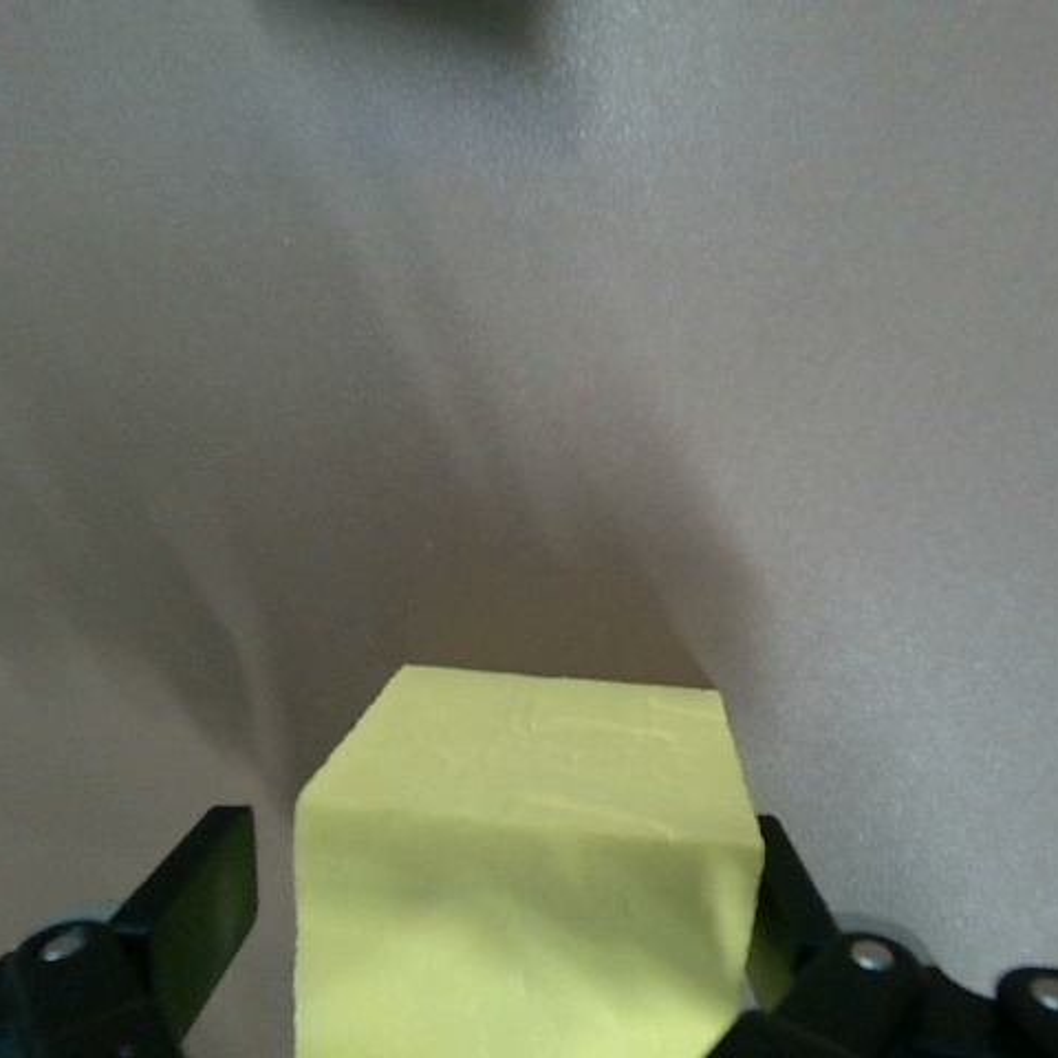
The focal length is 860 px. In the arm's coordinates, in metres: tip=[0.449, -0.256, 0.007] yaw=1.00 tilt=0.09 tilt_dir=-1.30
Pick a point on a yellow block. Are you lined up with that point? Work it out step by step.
Yellow block: at (530, 854)
Going straight down, the gripper lands at: (495, 861)
Offset right in the image ~ 0.011 m
Offset up in the image ~ 0.027 m
Image right, in the arm's axes = (cos(yaw), sin(yaw)) = (cos(1.00), sin(1.00)) = (0.540, 0.841)
Image up, in the arm's axes = (-sin(yaw), cos(yaw)) = (-0.841, 0.540)
Move = offset right * image right + offset up * image up = 0.011 * (0.540, 0.841) + 0.027 * (-0.841, 0.540) = (-0.017, 0.024) m
Target = tip + move = (0.449, -0.256) + (-0.017, 0.024) = (0.432, -0.232) m
Length of the move = sqrt((-0.017)**2 + 0.024**2) = 0.029 m
Lined up (within 0.02 m)? 0.029 >= 0.02, so no
